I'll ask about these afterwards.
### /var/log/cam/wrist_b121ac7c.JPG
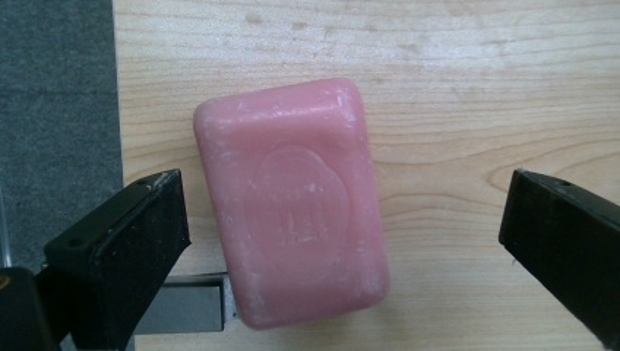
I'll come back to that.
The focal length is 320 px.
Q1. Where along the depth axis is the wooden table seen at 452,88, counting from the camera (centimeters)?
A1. 13

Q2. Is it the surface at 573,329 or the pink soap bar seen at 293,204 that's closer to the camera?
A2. pink soap bar seen at 293,204

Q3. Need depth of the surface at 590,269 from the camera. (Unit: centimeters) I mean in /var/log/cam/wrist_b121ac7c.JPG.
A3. 7

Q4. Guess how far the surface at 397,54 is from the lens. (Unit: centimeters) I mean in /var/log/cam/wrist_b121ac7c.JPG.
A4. 12

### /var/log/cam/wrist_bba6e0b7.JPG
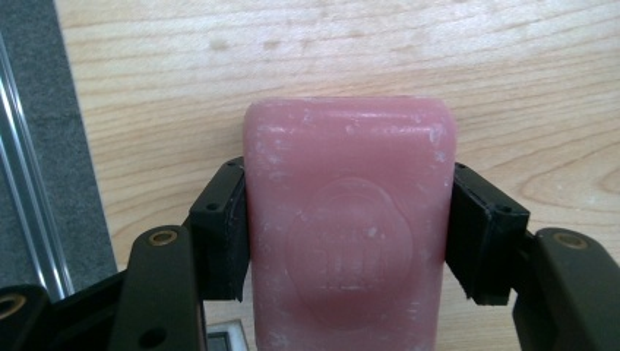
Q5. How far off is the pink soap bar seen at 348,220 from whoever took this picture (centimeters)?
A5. 7

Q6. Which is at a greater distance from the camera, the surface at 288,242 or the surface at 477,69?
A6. surface at 477,69

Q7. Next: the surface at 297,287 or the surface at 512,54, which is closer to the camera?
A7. surface at 297,287

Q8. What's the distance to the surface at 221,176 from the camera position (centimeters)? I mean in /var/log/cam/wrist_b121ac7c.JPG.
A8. 9

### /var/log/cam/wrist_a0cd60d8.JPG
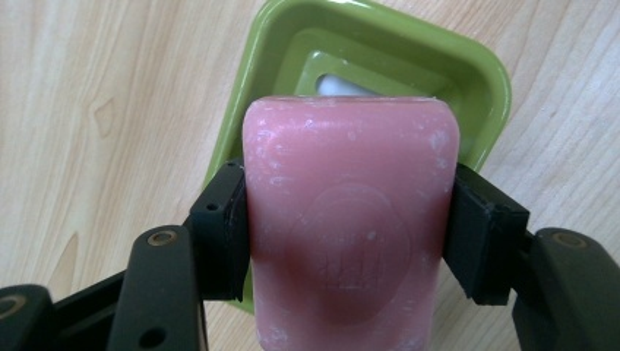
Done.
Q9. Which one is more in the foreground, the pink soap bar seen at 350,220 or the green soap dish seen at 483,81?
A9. pink soap bar

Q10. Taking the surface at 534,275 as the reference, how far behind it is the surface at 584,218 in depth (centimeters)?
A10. 7

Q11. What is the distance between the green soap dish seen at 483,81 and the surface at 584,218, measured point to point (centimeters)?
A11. 9

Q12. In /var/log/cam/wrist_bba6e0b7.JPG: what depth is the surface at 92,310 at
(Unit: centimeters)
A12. 6

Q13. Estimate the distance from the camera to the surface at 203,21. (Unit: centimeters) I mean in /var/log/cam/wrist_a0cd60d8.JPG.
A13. 14

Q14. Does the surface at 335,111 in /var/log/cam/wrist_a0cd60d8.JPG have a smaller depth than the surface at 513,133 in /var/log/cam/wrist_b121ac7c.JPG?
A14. yes

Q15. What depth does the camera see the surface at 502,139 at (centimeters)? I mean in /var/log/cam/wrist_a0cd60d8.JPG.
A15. 14

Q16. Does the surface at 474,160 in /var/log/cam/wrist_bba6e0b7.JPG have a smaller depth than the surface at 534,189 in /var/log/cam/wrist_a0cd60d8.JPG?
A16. yes

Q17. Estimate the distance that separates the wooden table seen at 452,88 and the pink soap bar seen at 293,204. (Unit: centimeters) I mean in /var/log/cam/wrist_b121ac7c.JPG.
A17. 8

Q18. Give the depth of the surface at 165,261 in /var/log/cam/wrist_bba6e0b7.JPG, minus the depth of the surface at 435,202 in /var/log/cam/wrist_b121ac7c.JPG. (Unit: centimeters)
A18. -7

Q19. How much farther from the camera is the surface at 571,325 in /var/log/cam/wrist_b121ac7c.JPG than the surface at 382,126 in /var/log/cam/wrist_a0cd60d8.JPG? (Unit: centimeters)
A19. 8

